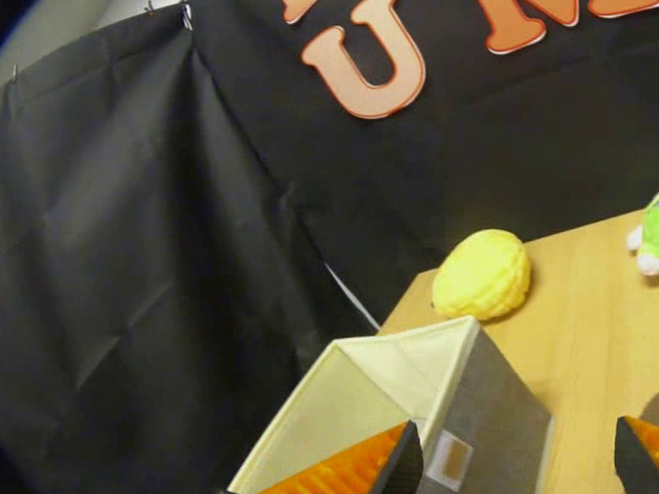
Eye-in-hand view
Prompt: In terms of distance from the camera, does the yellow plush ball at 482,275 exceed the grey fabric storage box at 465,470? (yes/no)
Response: Yes.

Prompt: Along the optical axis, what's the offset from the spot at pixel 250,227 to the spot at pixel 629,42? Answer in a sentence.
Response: Depth difference is -59.6 cm.

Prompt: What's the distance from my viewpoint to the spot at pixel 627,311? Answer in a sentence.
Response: The spot at pixel 627,311 sits about 34.5 cm away.

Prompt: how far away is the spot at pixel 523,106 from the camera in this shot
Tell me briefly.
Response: Maybe 61.6 cm.

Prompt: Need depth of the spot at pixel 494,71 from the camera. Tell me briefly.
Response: Close to 61.7 cm.

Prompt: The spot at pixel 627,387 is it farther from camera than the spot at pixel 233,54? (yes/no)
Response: No.

